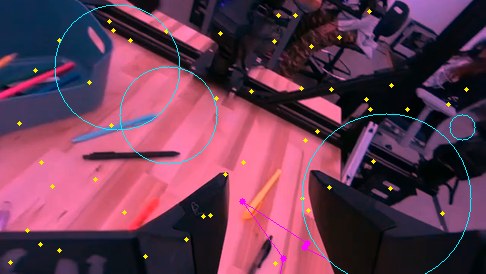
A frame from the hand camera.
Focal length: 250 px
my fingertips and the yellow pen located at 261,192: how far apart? 34.4 cm
